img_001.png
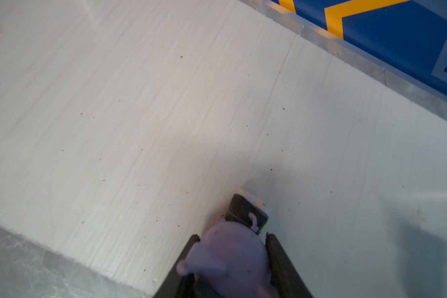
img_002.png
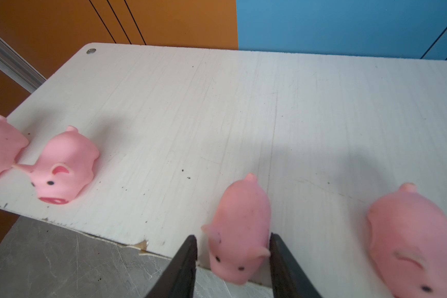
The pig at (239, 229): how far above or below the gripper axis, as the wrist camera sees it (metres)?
up 0.017m
